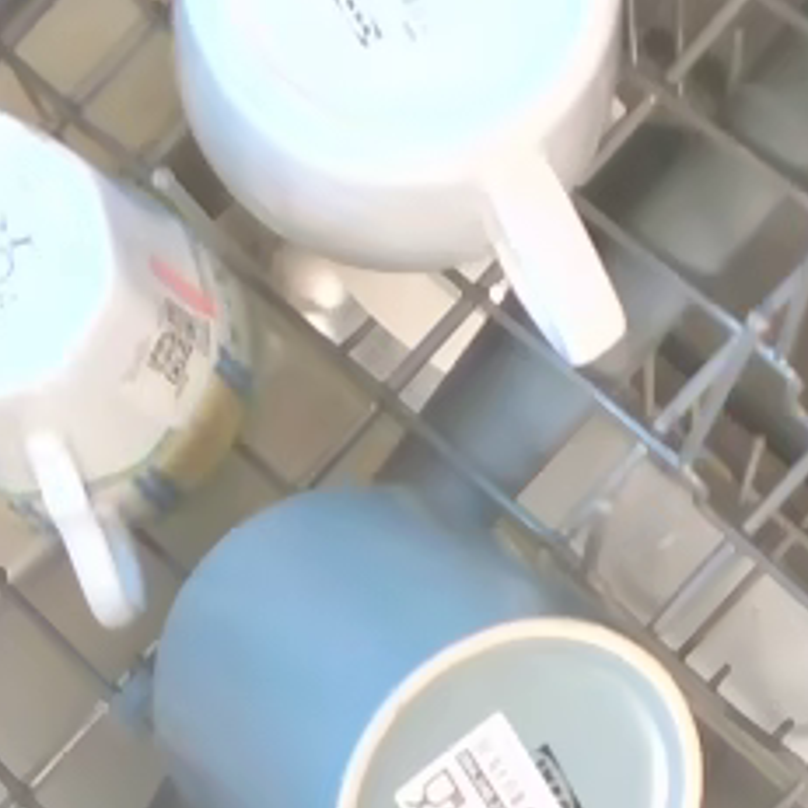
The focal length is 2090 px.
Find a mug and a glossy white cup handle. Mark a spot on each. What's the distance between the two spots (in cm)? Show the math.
Mug: pixel (54, 337), depth ≈ 40.7 cm
Glossy white cup handle: pixel (543, 243), depth ≈ 42.1 cm
Gap in the image plane ≈ 9.8 cm
Depth gap = 42.1 − 40.7 = 1.4 cm
Total distance = √(gap in the image plane² + depth gap²) = √(9.8² + 1.4²) = 9.9 cm
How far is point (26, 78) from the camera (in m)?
0.507
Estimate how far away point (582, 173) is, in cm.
44.3
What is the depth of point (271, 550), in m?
0.413
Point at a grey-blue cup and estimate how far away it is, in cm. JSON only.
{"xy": [397, 704], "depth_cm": 36.4}
